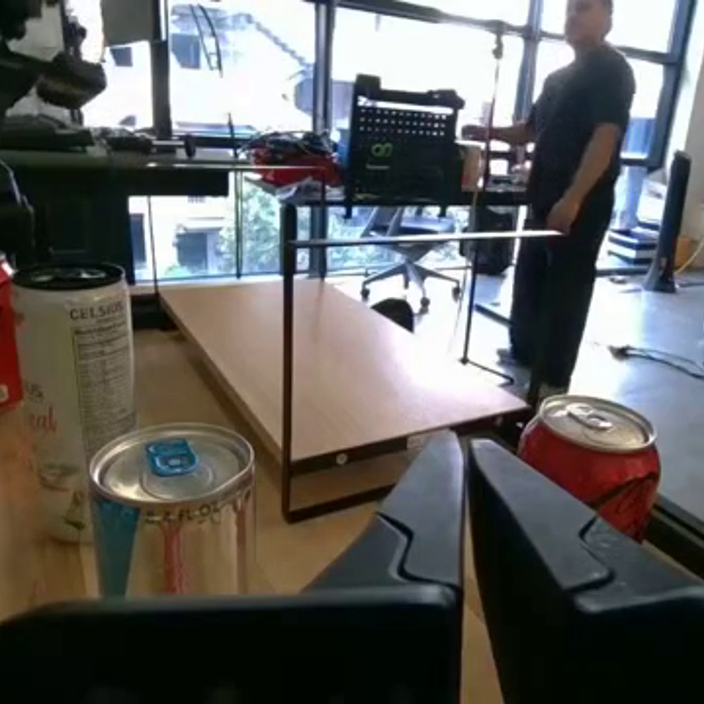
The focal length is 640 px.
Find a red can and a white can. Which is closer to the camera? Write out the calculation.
Red can: at (587, 442), depth ≈ 27.0 cm
White can: at (69, 296), depth ≈ 31.3 cm
Depths: 27.0 < 31.3
Answer: red can
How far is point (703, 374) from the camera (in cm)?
316.3
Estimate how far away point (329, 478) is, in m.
0.43
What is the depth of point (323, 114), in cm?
340.7
